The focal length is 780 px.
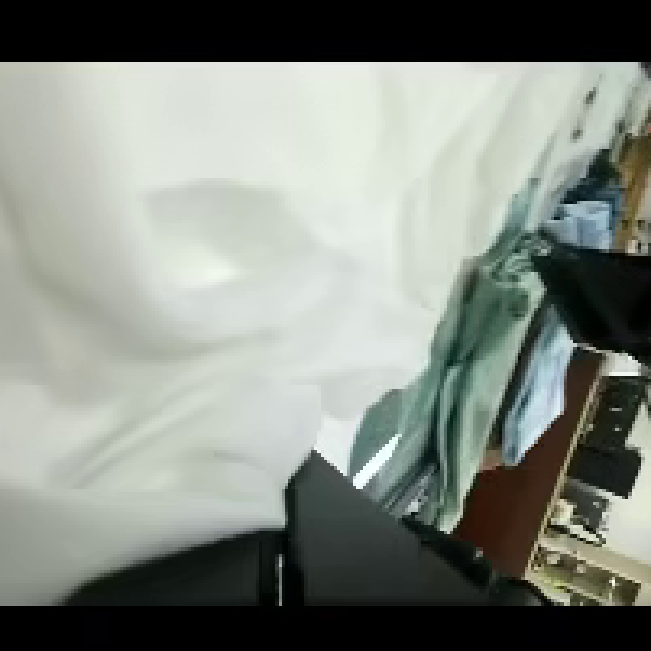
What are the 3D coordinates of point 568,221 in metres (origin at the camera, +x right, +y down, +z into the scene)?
(0.269, -0.115, 0.879)

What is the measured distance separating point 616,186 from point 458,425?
1.555 ft

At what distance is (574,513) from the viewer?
5543 millimetres

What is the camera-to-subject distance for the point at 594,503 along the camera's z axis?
18.080 ft

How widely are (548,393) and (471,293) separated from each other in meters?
0.428

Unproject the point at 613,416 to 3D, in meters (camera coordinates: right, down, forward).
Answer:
(2.029, 0.641, 5.555)

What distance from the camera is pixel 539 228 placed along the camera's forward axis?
883 mm

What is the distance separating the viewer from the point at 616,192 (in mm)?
1029

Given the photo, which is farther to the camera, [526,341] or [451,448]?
[526,341]

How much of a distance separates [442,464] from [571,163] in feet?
1.320

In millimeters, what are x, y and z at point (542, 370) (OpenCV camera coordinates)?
(269, 56, 976)

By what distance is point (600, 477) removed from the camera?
5522mm

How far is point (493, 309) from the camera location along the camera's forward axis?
2.186 feet

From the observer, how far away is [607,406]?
557.0cm

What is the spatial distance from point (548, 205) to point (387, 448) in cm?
41.2

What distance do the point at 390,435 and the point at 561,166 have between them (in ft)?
1.392

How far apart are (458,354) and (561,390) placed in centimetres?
45.2

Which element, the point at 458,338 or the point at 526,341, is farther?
the point at 526,341

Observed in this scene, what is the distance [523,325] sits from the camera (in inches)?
26.47

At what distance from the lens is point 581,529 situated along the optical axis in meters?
5.517
